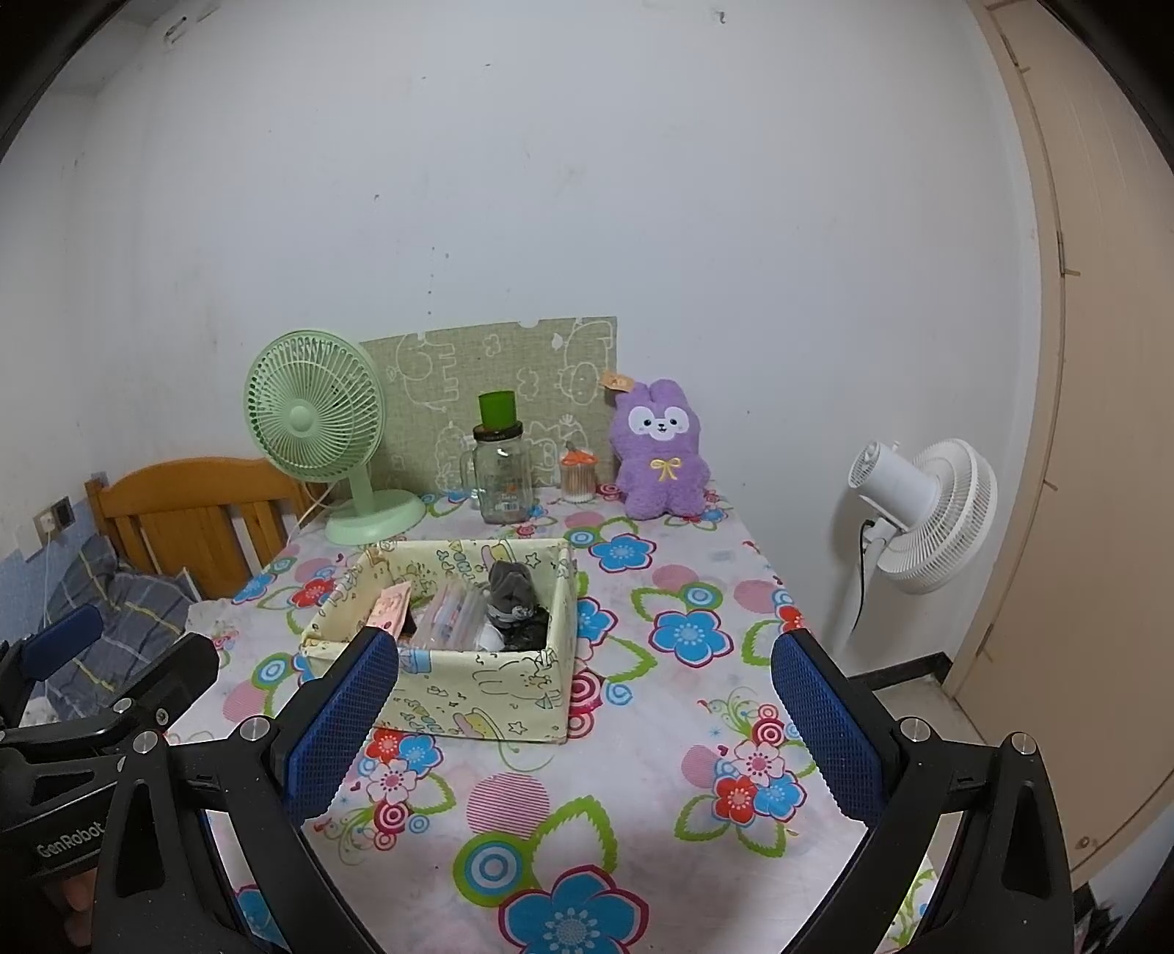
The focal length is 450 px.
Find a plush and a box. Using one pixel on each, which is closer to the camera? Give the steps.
Plush: pixel (661, 456), depth ≈ 63.7 cm
Box: pixel (478, 705), depth ≈ 29.0 cm
Depths: 29.0 < 63.7
Closer to the camera: box
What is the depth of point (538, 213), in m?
0.60
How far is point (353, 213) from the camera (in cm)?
58.0
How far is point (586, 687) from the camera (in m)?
0.36
